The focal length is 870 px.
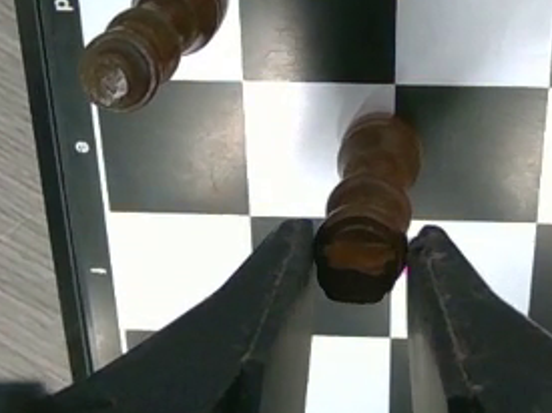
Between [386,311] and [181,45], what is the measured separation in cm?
8.5

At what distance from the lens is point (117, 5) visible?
17.7cm

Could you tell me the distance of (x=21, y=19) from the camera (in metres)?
0.18

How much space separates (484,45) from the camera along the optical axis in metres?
0.17

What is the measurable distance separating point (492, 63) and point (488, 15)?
10 mm

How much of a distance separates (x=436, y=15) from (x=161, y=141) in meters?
0.06

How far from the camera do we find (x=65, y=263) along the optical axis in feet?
0.69

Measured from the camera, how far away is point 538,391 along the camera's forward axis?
0.07m

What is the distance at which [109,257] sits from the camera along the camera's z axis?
0.21m

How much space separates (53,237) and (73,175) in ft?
0.06

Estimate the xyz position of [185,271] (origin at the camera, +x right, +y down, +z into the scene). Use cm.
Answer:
(-2.0, 1.5, 20.4)

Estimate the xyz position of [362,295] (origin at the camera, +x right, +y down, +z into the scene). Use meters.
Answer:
(0.014, 0.014, 0.139)

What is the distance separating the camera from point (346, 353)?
209mm

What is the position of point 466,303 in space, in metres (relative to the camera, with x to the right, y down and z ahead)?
(0.023, 0.011, 0.101)

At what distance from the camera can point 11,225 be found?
0.23 metres

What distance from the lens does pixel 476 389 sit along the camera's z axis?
75 mm

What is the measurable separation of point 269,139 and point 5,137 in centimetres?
6.9
